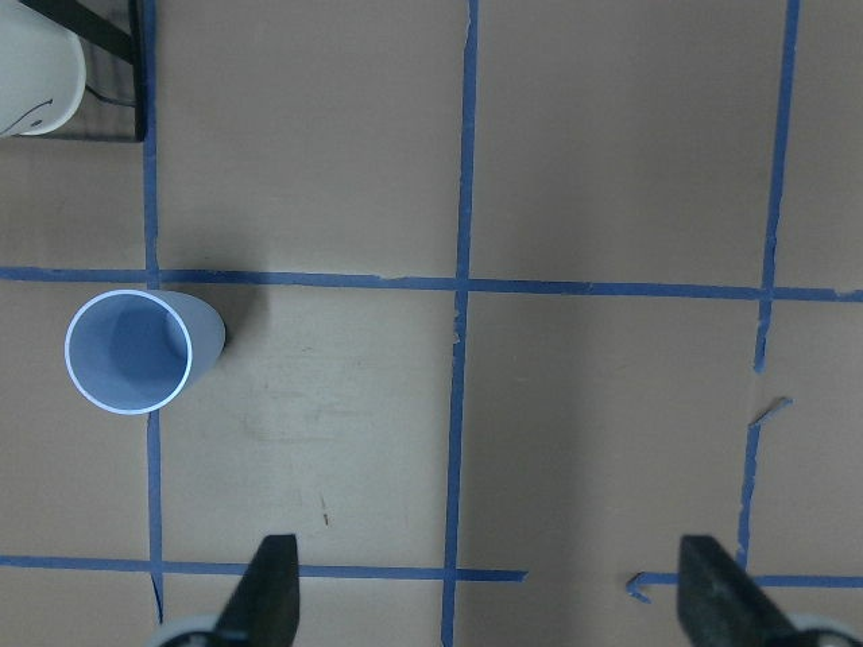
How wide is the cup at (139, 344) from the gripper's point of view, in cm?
9.8 cm.
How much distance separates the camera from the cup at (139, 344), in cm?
46.4 cm.
